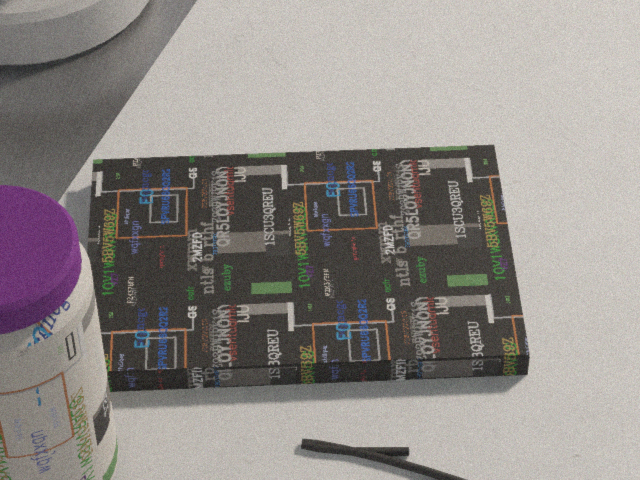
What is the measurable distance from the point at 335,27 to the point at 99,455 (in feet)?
1.053

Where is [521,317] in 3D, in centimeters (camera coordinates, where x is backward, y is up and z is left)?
(-77.0, -3.4, -8.9)

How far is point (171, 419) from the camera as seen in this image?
74.9cm

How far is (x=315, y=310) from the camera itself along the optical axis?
774 millimetres

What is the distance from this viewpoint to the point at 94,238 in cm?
80.5

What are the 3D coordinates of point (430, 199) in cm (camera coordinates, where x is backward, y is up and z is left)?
(-82.1, 1.9, -5.2)

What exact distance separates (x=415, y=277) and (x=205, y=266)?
0.096 m

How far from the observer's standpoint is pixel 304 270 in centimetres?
79.0

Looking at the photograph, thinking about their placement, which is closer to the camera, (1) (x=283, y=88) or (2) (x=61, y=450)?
(2) (x=61, y=450)

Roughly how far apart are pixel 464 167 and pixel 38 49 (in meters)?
0.235

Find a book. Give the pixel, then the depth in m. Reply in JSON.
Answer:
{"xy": [304, 268], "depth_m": 0.791}

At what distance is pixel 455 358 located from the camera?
0.755 metres

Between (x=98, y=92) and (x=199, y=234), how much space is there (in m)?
0.131

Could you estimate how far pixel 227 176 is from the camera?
83.3 cm

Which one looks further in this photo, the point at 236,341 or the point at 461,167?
the point at 461,167

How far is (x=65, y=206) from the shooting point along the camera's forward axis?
83.8 cm

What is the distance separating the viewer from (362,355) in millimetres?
756

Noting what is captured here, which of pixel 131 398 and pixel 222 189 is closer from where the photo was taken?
pixel 131 398
